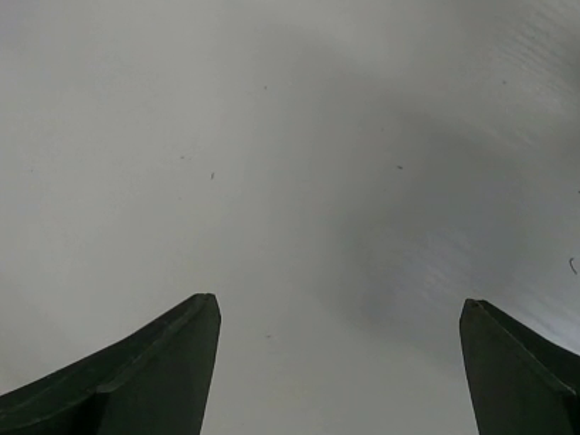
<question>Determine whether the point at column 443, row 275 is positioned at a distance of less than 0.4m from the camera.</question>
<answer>Yes</answer>
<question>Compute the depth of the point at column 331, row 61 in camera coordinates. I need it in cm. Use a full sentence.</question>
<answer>Relative to the camera, the point at column 331, row 61 sits at a depth of 22.2cm.</answer>
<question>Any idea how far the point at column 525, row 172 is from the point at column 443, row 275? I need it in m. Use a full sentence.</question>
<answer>As the crow flies, the point at column 525, row 172 to the point at column 443, row 275 is 0.052m.</answer>
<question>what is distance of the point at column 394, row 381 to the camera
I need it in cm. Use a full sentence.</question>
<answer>From the viewpoint of this photo, the point at column 394, row 381 is 24.3cm away.</answer>
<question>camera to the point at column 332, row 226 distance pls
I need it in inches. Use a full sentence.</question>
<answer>The point at column 332, row 226 sits 9.4in from the camera.</answer>
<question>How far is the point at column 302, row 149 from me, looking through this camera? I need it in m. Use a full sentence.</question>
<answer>Relative to the camera, the point at column 302, row 149 sits at a depth of 0.238m.</answer>
